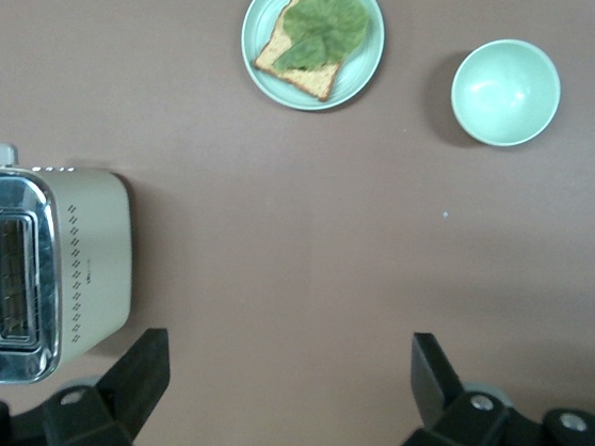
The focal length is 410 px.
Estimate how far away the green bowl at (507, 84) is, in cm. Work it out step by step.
Physical span ≈ 13.7 cm
Edges: (451, 92), (559, 92)
Span in pixels = 559 - 451 = 108 px
Distance = focal length · physical span / span in pixels = 410 · 13.7 / 108 = 52.0 cm
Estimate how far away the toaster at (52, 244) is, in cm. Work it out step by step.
Physical span ≈ 24.5 cm
Edges: (52, 168), (52, 372)
Span in pixels = 372 - 168 = 204 px
Distance = focal length · physical span / span in pixels = 410 · 24.5 / 204 = 49.2 cm
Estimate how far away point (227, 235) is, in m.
0.624
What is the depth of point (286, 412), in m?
0.633
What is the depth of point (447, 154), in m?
0.592
